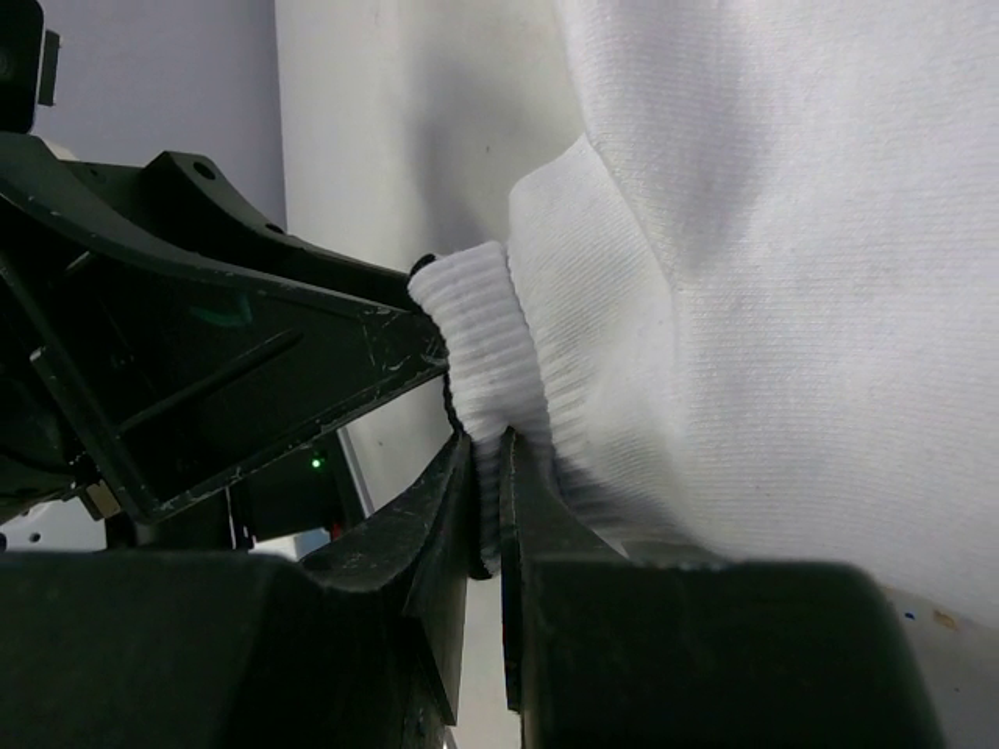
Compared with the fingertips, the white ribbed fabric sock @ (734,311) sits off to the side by 3.8 cm right.
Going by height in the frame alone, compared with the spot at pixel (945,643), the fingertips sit higher.
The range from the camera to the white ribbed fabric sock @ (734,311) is 9.1 cm.
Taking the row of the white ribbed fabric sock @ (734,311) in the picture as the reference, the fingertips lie below it.
